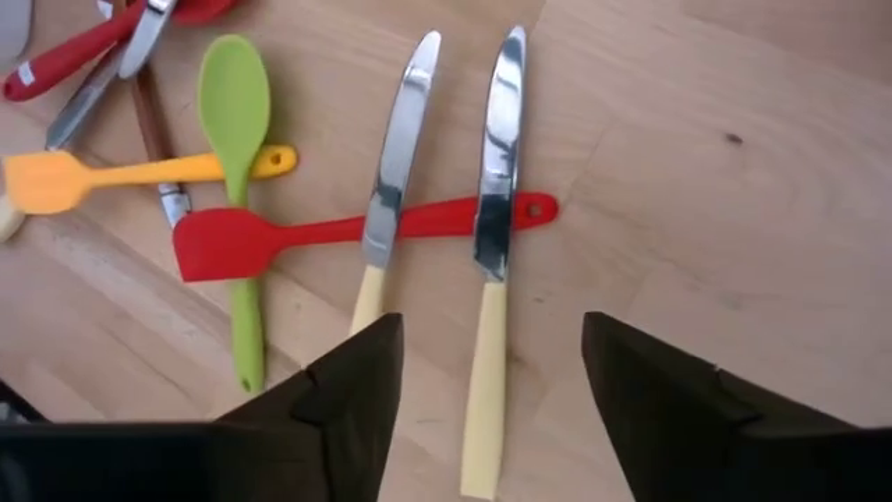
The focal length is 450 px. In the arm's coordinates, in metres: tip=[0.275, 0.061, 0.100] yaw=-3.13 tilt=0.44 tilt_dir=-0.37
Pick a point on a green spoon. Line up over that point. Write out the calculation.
Green spoon: pixel (233, 84)
Going straight down, the gripper lands at: (565, 250)
Gap right in the picture ≈ -0.170 m
Gap up in the picture ≈ 0.080 m
Picture right, in the arm's axes = (cos(yaw), sin(yaw)) = (cos(-3.13), sin(-3.13)) = (-1.000, -0.012)
Picture up, in the arm's axes = (-sin(yaw), cos(yaw)) = (0.012, -1.000)
Move = gap right × picture right + gap up × picture up = -0.170 × (-1.000, -0.012) + 0.080 × (0.012, -1.000) = (0.171, -0.078) m
New position = tip + move = (0.275, 0.061) + (0.171, -0.078) = (0.446, -0.017) m
Length of the move = √(0.171² + (-0.078)²) = 0.188 m
Lined up already (within 0.02 m)? 0.188 ≥ 0.02, so no
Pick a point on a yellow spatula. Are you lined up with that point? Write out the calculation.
Yellow spatula: pixel (50, 181)
Going straight down, the gripper lands at: (565, 250)
Gap right in the picture ≈ -0.313 m
Gap up in the picture ≈ 0.027 m
Picture right, in the arm's axes = (cos(yaw), sin(yaw)) = (cos(-3.13), sin(-3.13)) = (-1.000, -0.012)
Picture up, in the arm's axes = (-sin(yaw), cos(yaw)) = (0.012, -1.000)
Move = gap right × picture right + gap up × picture up = -0.313 × (-1.000, -0.012) + 0.027 × (0.012, -1.000) = (0.313, -0.023) m
New position = tip + move = (0.275, 0.061) + (0.313, -0.023) = (0.588, 0.038) m
Length of the move = √(0.313² + (-0.023)²) = 0.314 m
Lined up (within 0.02 m)? 0.314 ≥ 0.02, so no
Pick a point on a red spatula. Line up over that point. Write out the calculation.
Red spatula: pixel (227, 241)
Going straight down, the gripper lands at: (565, 250)
Gap right in the picture ≈ -0.177 m
Gap up in the picture ≈ -0.004 m
Picture right, in the arm's axes = (cos(yaw), sin(yaw)) = (cos(-3.13), sin(-3.13)) = (-1.000, -0.012)
Picture up, in the arm's axes = (-sin(yaw), cos(yaw)) = (0.012, -1.000)
Move = gap right × picture right + gap up × picture up = -0.177 × (-1.000, -0.012) + (-0.004) × (0.012, -1.000) = (0.177, 0.006) m
New position = tip + move = (0.275, 0.061) + (0.177, 0.006) = (0.452, 0.067) m
Length of the move = √(0.177² + 0.006²) = 0.177 m
Lined up already (within 0.02 m)? 0.177 ≥ 0.02, so no
